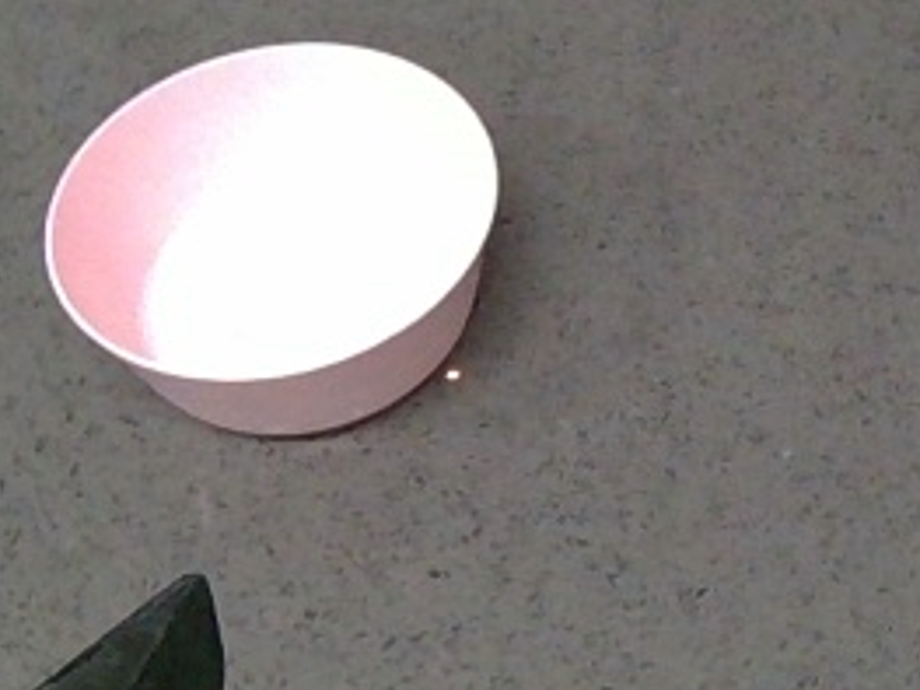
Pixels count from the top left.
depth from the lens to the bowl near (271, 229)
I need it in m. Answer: 0.43
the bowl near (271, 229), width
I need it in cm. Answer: 12
